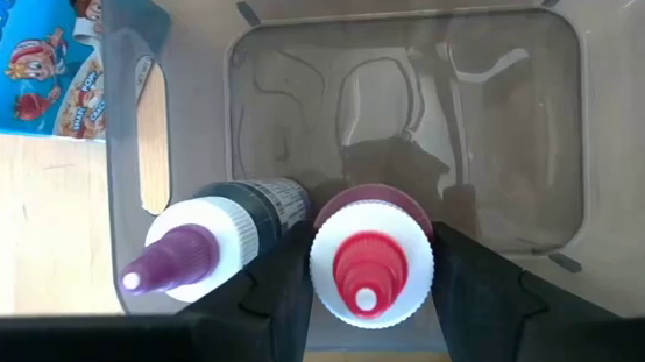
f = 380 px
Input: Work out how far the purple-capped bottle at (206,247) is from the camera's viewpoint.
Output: Looks like 0.094 m.
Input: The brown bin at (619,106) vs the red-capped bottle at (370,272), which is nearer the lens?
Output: The red-capped bottle.
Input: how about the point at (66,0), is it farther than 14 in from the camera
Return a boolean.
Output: false
